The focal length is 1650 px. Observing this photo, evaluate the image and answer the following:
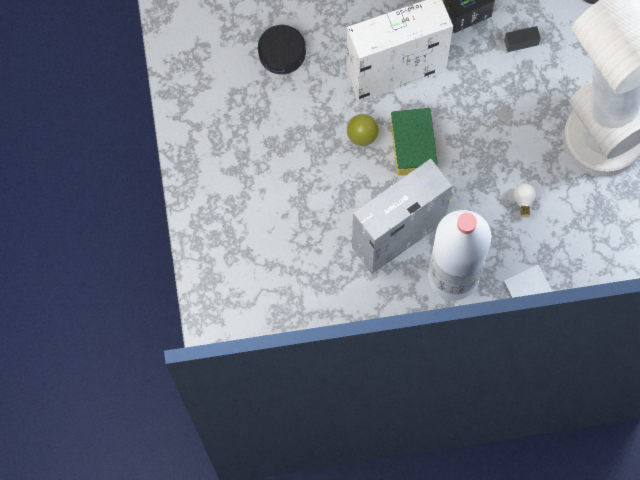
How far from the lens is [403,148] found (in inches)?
112.85

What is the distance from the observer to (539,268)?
283.8 centimetres

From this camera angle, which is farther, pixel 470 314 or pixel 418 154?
pixel 418 154

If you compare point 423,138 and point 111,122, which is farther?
point 111,122

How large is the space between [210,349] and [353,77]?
66.6 centimetres

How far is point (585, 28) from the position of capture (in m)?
2.41

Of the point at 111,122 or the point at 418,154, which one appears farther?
the point at 111,122

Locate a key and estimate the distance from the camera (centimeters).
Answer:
(501, 117), 292.0 centimeters

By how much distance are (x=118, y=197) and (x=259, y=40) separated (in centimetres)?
95.7

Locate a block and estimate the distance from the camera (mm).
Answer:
(522,39), 2930 mm

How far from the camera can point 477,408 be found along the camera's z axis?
3.20 metres

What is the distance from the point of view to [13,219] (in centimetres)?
377.5

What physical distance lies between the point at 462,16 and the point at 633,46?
587 mm

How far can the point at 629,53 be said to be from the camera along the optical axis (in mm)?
2374

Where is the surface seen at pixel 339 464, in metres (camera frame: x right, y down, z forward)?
(0.042, 0.488, 3.591)

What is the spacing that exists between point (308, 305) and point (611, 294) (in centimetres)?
58.3

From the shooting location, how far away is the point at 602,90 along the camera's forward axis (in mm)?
2565

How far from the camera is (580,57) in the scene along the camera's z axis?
9.695 ft

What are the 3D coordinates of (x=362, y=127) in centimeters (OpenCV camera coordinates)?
(7.4, -19.5, 286.1)
